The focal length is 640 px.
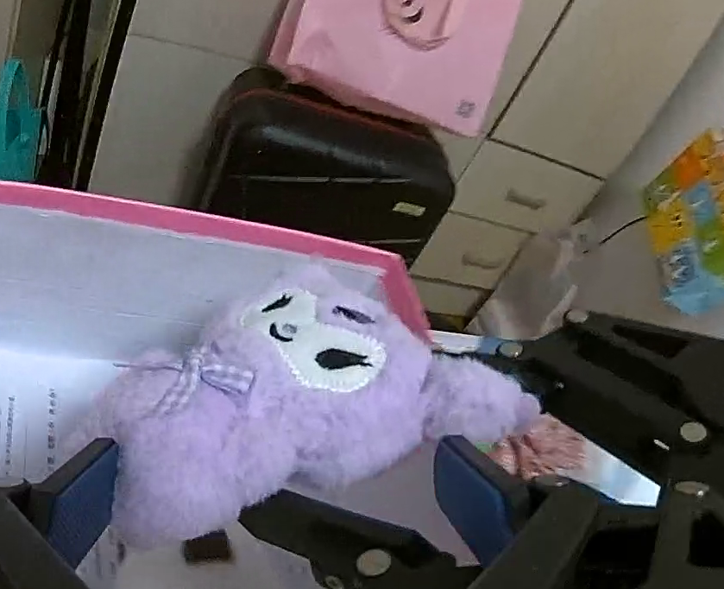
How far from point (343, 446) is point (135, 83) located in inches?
37.38

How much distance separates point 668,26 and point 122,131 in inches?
40.56

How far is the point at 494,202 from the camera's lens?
1329 mm

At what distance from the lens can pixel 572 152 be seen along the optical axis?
1266 millimetres

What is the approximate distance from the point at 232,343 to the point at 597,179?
132.6cm

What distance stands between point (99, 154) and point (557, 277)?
3.132ft

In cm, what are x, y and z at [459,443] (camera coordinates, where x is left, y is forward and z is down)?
(-2.2, 13.9, 3.3)

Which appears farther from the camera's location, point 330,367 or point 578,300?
point 578,300

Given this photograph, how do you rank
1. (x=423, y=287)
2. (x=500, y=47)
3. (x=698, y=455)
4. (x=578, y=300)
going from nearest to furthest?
1. (x=698, y=455)
2. (x=500, y=47)
3. (x=578, y=300)
4. (x=423, y=287)

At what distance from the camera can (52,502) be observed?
0.325ft

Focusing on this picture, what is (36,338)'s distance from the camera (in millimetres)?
292

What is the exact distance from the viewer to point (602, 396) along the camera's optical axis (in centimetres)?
16.5

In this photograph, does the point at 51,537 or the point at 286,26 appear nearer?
the point at 51,537

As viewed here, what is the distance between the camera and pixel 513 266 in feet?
4.840

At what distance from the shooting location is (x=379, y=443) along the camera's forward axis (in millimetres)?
155

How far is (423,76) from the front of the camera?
89.4 cm

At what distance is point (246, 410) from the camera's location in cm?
14.6

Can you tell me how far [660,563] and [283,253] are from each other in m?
0.237

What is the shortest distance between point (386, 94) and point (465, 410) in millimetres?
788

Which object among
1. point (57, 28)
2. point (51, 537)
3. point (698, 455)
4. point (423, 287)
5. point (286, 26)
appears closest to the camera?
point (51, 537)

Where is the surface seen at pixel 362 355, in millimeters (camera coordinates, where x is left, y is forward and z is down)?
(0, 160, 15)

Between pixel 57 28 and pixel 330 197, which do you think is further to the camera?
pixel 57 28

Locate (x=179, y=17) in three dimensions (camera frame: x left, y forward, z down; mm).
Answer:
(266, 883, -421)
